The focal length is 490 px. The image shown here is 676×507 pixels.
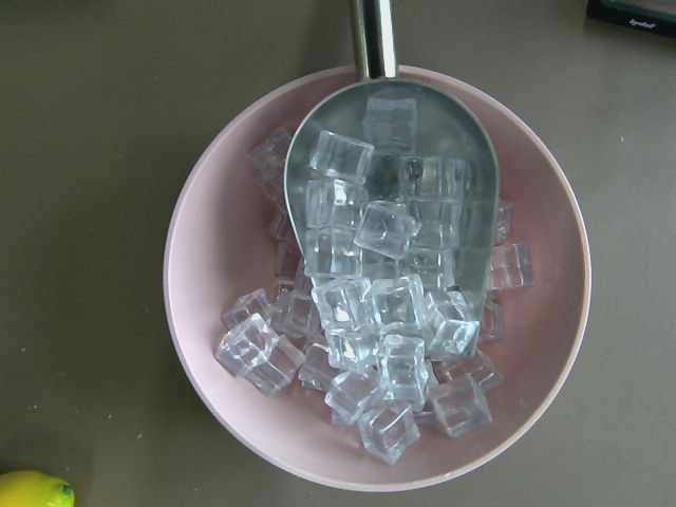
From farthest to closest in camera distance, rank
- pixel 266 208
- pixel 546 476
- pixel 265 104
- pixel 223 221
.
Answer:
pixel 546 476
pixel 266 208
pixel 223 221
pixel 265 104

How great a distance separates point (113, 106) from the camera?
32.8 centimetres

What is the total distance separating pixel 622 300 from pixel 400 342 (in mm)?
178

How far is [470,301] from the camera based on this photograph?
0.230 metres

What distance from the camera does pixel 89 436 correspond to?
326 millimetres

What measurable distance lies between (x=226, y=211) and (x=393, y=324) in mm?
108

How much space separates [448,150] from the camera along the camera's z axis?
0.739ft

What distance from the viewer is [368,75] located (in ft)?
0.685

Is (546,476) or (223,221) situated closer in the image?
(223,221)

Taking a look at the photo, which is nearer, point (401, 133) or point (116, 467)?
point (401, 133)

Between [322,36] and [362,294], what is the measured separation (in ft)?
0.620

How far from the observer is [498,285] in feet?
0.874

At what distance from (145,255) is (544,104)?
0.930 feet

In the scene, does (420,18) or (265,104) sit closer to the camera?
(265,104)

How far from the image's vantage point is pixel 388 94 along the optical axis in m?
0.217

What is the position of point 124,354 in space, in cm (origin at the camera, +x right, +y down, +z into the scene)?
(-14.4, 6.9, 32.7)

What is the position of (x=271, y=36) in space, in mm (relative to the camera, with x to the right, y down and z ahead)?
(-45, -144, 326)

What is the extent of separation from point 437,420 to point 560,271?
0.097m

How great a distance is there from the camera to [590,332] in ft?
1.051

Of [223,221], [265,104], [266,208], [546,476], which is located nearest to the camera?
[265,104]

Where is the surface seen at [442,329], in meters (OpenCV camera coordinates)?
(0.048, 0.036, 0.229)

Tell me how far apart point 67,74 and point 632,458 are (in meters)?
0.455

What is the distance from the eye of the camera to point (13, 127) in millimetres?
329
